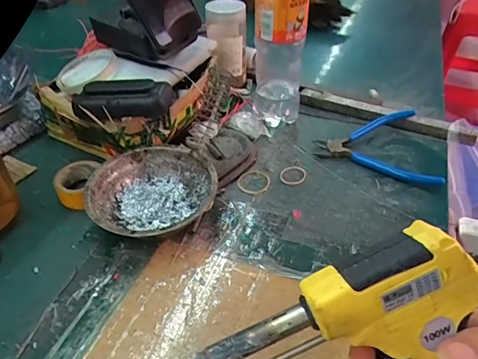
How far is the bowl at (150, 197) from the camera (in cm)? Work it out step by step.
Edge pixels: (83, 196), (217, 183)
True span across the line of sight ≈ 13.7 cm
Span in pixels = sqrt((217 - 83)^2 + (196 - 183)^2) = 135 px
Focal length ≈ 410 px
Distance = focal length * true span / span in pixels = 410 * 13.7 / 135 = 41.6 cm
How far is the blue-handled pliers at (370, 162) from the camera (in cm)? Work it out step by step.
Edge pixels: (316, 141), (444, 183)
True span across the line of sight ≈ 16.8 cm
Span in pixels = sqrt((444 - 316)^2 + (183 - 141)^2) = 135 px
Distance = focal length * true span / span in pixels = 410 * 16.8 / 135 = 51.0 cm
